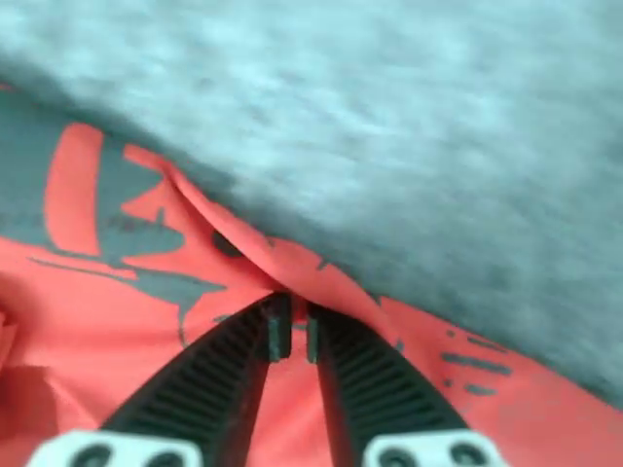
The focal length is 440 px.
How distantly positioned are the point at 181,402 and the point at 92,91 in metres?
0.068

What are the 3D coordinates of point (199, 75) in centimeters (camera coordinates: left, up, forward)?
(2.5, 3.3, 9.1)

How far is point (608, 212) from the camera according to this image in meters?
0.099

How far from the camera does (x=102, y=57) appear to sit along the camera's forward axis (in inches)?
3.60

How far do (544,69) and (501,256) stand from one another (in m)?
0.044

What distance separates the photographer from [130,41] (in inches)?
3.49

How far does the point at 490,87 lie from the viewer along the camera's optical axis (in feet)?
0.285

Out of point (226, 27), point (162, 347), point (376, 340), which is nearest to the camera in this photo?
point (226, 27)

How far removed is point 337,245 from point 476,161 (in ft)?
0.124

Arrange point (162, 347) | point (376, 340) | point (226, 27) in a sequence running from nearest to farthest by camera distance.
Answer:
point (226, 27)
point (376, 340)
point (162, 347)

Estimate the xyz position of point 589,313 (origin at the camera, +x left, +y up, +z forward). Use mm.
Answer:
(-69, -21, 114)

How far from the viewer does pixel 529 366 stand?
4.74 inches

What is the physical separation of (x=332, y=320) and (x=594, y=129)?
0.241 feet

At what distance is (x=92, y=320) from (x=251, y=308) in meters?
0.051

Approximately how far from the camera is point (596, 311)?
11.3cm

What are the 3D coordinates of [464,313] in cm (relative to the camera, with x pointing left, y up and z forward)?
(-3.8, -2.1, 11.6)

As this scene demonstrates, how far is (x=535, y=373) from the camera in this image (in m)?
0.121

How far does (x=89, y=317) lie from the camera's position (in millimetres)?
130

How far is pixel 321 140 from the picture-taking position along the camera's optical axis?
0.096 metres

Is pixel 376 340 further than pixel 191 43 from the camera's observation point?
Yes

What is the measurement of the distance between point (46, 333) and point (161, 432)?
0.078 m

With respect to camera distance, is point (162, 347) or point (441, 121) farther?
point (162, 347)
